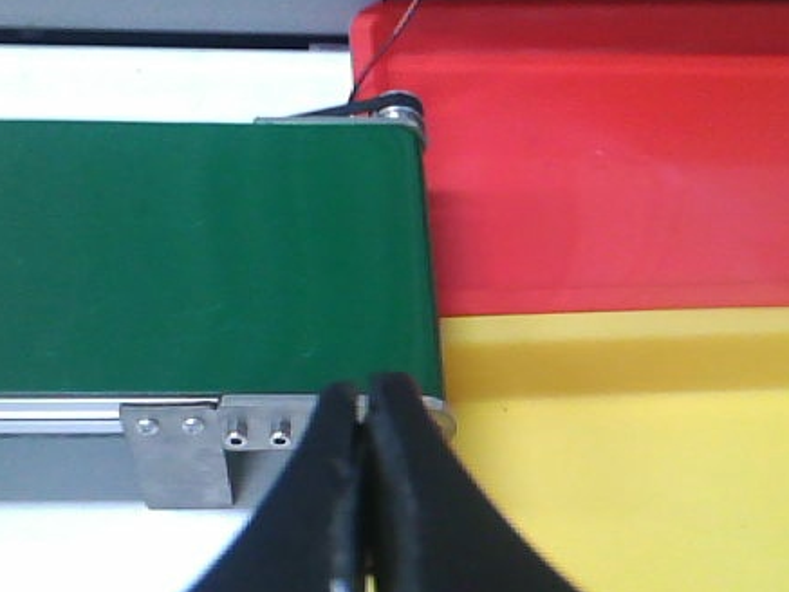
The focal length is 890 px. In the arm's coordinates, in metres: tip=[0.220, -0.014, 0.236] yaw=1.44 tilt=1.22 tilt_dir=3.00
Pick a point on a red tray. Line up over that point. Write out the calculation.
Red tray: pixel (636, 154)
Going straight down, the gripper lands: below the image
Offset right in the image ≈ 0.155 m
Offset up in the image ≈ 0.339 m
Image right, in the arm's axes = (cos(yaw), sin(yaw)) = (cos(1.44), sin(1.44)) = (0.130, 0.991)
Image up, in the arm's axes = (-sin(yaw), cos(yaw)) = (-0.991, 0.130)
Move = offset right × image right + offset up × image up = 0.155 × (0.130, 0.991) + 0.339 × (-0.991, 0.130) = (-0.316, 0.198) m
Target = tip + move = (0.220, -0.014) + (-0.316, 0.198) = (-0.096, 0.184) m
Distance to move = √((-0.316)² + 0.198²) = 0.373 m
Lined up before moving (within 0.02 m)? 0.373 ≥ 0.02, so no
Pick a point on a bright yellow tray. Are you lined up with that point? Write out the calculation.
Bright yellow tray: pixel (723, 470)
Going straight down, the gripper lands: below the image
Offset right in the image ≈ 0.143 m
Offset up in the image ≈ 0.138 m
Image right, in the arm's axes = (cos(yaw), sin(yaw)) = (cos(1.44), sin(1.44)) = (0.130, 0.991)
Image up, in the arm's axes = (-sin(yaw), cos(yaw)) = (-0.991, 0.130)
Move = offset right × image right + offset up × image up = 0.143 × (0.130, 0.991) + 0.138 × (-0.991, 0.130) = (-0.118, 0.160) m
Target = tip + move = (0.220, -0.014) + (-0.118, 0.160) = (0.102, 0.146) m
Distance to move = √((-0.118)² + 0.160²) = 0.199 m
Lined up (within 0.02 m)? 0.199 ≥ 0.02, so no
